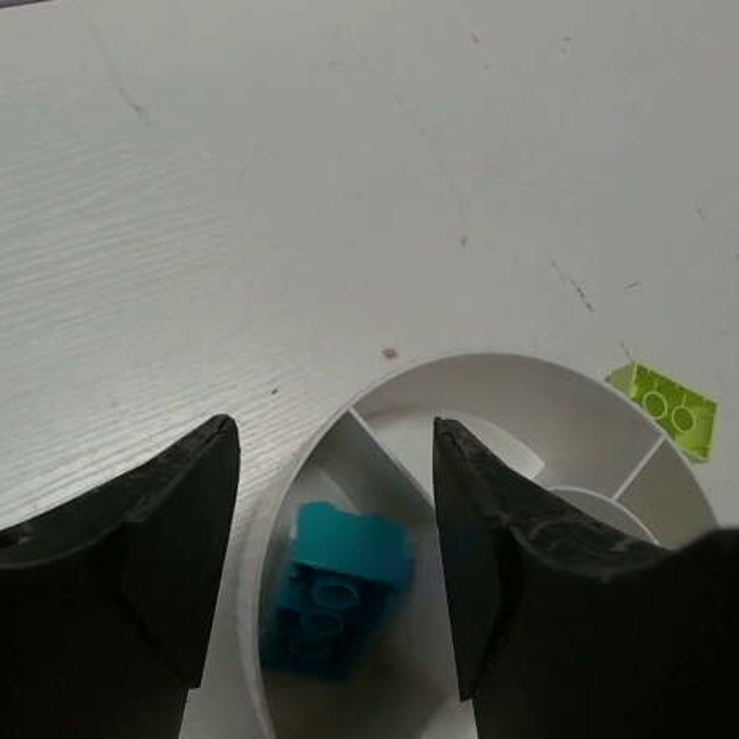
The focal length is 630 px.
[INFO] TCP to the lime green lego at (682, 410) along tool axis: 87 mm.
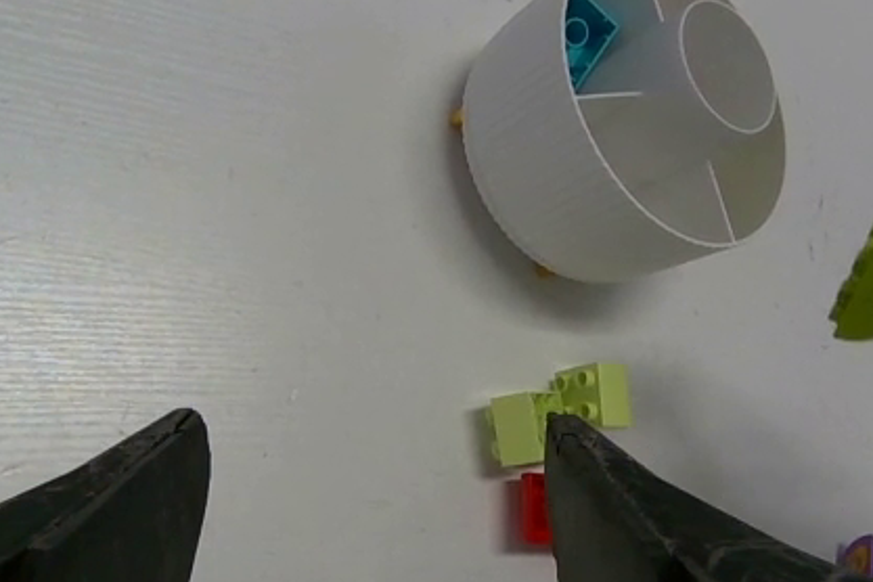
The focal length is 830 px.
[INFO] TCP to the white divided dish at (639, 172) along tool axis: 221 mm.
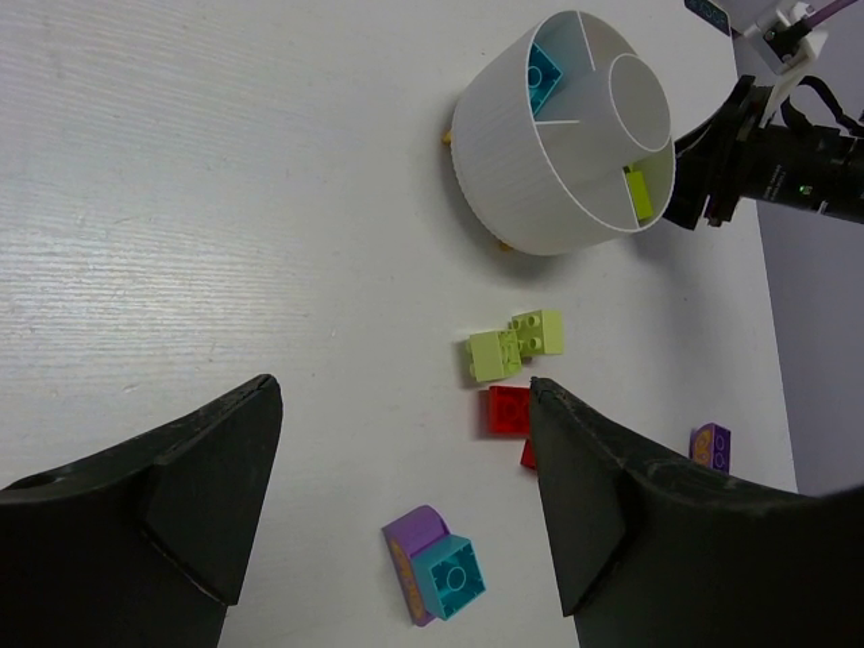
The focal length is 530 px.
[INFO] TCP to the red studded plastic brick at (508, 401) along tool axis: 108 mm.
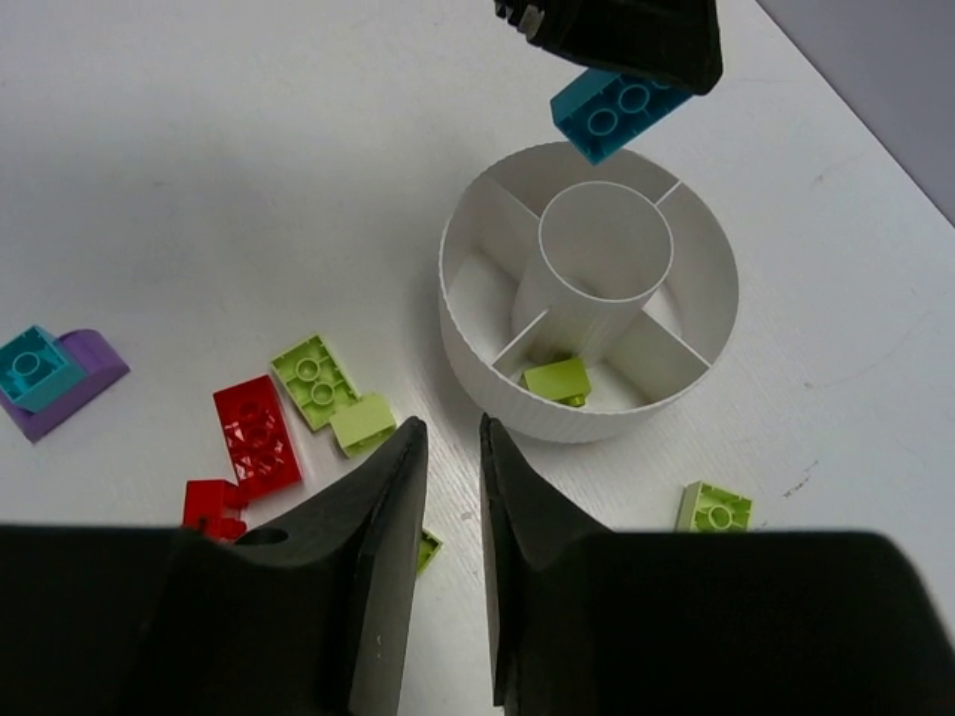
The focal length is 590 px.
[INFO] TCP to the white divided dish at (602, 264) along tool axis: 166 mm.
